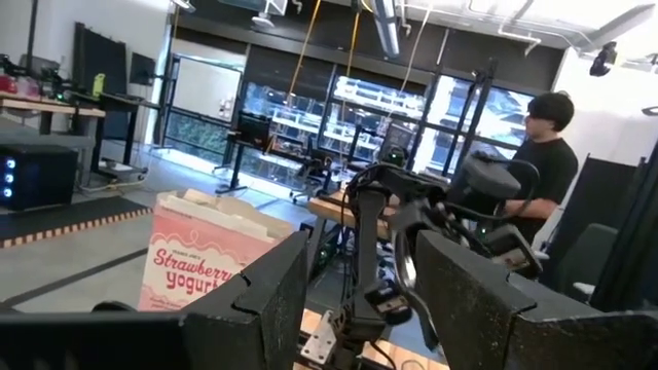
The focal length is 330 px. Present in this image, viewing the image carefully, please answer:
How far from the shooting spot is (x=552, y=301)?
0.06 metres

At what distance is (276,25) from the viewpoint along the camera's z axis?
480.7 cm

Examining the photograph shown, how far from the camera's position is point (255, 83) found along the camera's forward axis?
16.042 feet

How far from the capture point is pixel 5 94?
2.45 meters

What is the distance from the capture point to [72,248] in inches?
93.38

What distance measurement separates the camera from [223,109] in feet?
16.25

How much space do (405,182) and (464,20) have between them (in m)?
4.66

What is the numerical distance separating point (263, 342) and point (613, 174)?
15.207 ft

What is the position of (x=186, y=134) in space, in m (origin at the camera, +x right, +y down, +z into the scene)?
(-2.207, -0.822, 5.026)

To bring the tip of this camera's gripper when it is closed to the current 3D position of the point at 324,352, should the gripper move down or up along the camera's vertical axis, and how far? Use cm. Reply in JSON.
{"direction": "down", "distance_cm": 31.8}

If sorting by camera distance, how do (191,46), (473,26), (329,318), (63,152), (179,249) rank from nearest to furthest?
(179,249), (329,318), (63,152), (473,26), (191,46)

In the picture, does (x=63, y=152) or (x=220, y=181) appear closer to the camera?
(x=63, y=152)

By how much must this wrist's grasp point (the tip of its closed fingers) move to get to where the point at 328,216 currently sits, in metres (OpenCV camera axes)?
(-0.034, 0.157, 1.996)

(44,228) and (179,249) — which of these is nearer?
(179,249)

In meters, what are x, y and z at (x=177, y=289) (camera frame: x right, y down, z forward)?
(-0.226, 0.147, 0.482)

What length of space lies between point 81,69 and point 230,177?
2.05 metres

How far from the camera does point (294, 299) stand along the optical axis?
0.08m

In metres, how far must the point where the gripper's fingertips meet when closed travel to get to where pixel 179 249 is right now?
0.43

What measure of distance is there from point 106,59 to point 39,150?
1499 millimetres

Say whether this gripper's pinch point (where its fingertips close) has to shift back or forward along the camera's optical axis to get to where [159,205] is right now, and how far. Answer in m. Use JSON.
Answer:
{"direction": "forward", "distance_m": 0.355}

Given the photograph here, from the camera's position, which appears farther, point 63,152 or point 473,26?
point 473,26

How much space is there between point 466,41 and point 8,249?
518.6 cm

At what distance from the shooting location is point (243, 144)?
4381 millimetres

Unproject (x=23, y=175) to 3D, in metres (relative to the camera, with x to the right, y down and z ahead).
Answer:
(-2.435, -0.104, 2.594)

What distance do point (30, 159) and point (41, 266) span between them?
1058mm

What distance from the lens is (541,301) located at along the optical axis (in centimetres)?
6.1

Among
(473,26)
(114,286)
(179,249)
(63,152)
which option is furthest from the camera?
(473,26)
